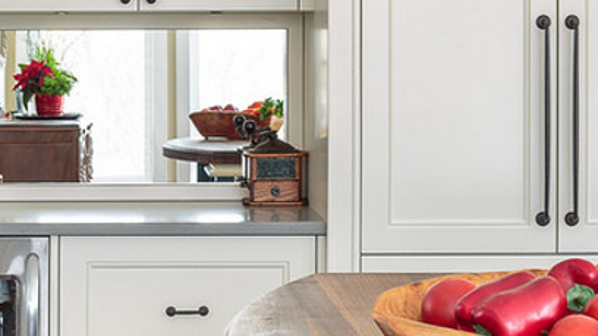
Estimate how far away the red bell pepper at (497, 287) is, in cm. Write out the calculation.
Opposite edges: (461, 328), (529, 270)
Physical size ≈ 9.3 cm
Size in the image = √((529 − 461)² + (328 − 270)²) = 89 px
Focal length ≈ 1400 px
Distance = focal length × physical size ÷ size in the image = 1400 × 9.3 ÷ 89 = 146.3 cm
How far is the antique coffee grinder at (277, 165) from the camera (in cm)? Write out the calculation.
Opposite edges: (269, 117), (269, 206)
Physical size ≈ 23.9 cm
Size in the image = 206 − 117 = 89 px
Distance = focal length × physical size ÷ size in the image = 1400 × 23.9 ÷ 89 = 376.0 cm
